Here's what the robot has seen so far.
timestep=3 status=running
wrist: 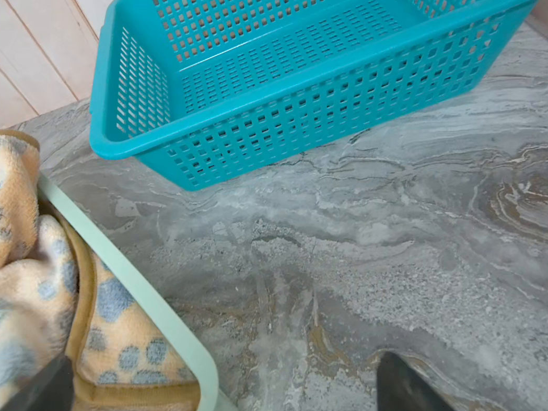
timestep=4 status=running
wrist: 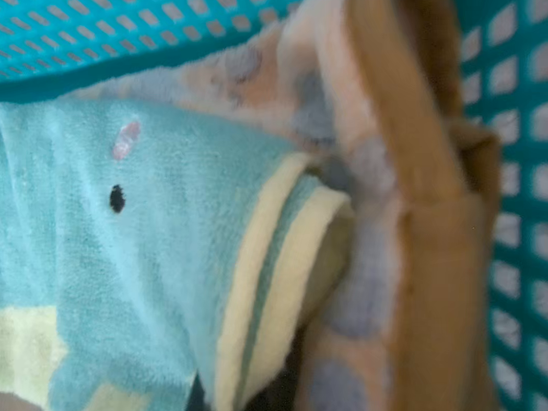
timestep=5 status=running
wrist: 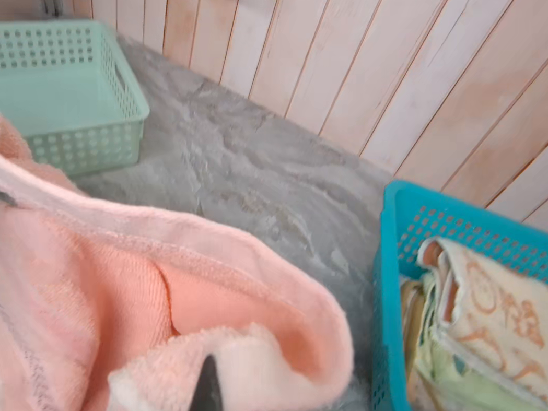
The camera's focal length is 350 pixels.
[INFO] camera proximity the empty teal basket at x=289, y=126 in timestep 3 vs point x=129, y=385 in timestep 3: point x=129, y=385 in timestep 3
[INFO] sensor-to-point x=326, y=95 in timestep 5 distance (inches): 23.5
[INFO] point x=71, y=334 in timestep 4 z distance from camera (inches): 4.7
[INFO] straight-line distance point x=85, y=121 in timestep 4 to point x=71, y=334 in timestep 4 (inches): 2.8
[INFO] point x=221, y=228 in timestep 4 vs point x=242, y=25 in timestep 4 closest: point x=221, y=228 in timestep 4
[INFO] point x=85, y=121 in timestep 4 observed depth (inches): 4.7
